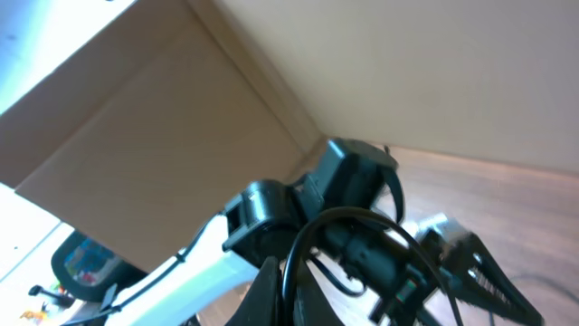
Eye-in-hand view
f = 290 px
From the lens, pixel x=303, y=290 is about 7 cm away.
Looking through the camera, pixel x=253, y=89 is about 103 cm away.
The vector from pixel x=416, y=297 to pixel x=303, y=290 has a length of 23 cm.
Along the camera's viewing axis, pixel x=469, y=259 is 24 cm out.
